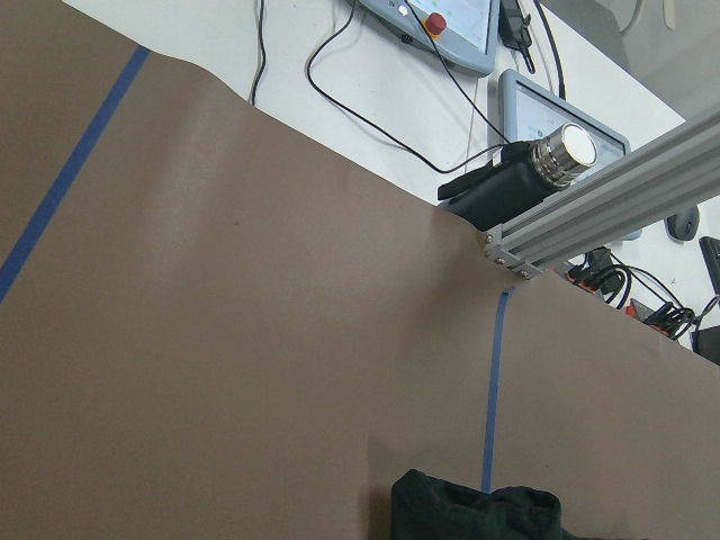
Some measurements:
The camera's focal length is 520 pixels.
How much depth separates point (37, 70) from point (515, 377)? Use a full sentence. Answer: In this image, point (515, 377) is behind point (37, 70) by roughly 13.7 centimeters.
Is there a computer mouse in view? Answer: Yes, at the right.
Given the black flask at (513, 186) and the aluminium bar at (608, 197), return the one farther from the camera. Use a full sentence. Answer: Of the black flask at (513, 186) and the aluminium bar at (608, 197), the more remote from the camera is the black flask.
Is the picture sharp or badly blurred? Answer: Fairly sharp.
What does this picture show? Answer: A brown surface marked with blue tape strips, with dark fabric at the bottom edge and a metal bar, a black flask, cables and control devices on a white surface at the top right.
